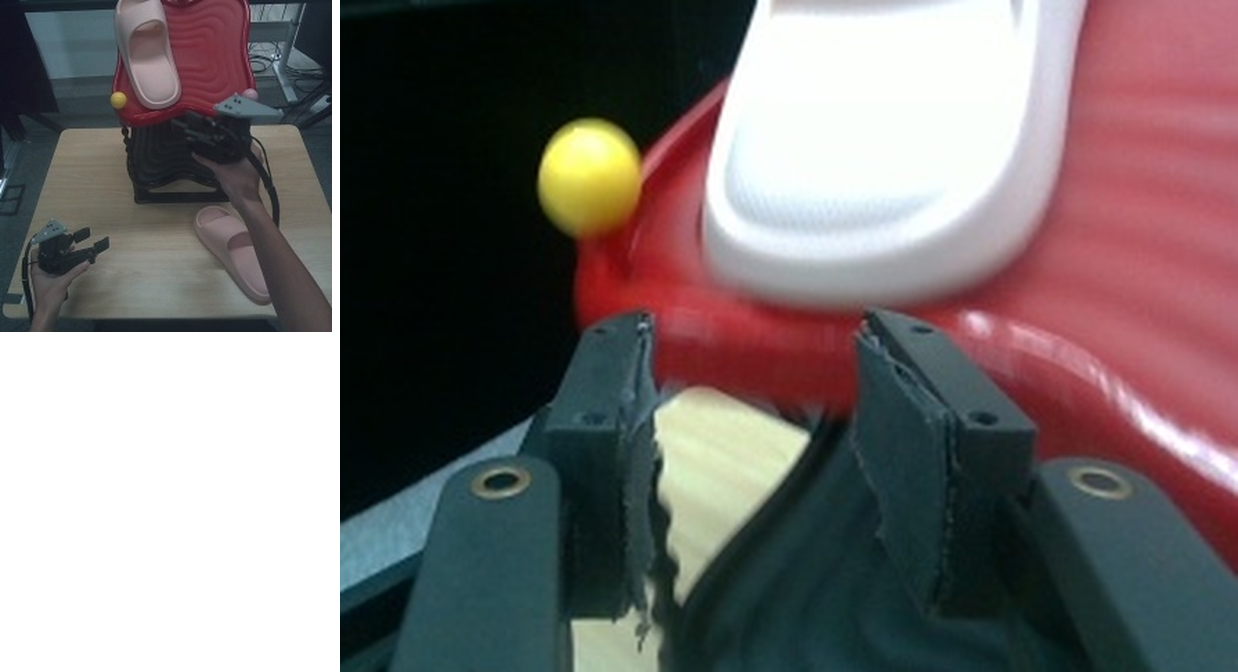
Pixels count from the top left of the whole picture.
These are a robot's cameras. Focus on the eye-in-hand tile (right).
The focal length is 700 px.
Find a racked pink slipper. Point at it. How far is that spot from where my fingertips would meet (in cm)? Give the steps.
Where the fingertips would meet: pixel (753, 366), depth ≈ 11.2 cm
Racked pink slipper: pixel (887, 120), depth ≈ 18.7 cm
Ahead = object depth − fingertip depth = 18.7 − 11.2 = 7.5 cm
Right of the fingertips ≈ 4.2 cm
Down from the fingertips ≈ -6.2 cm
Distance = √(ahead² + right² + down²) = √(7.5² + 4.2² + (-6.2)²) = 10.6 cm
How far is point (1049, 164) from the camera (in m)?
0.182
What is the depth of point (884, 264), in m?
0.170
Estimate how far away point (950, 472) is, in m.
0.074
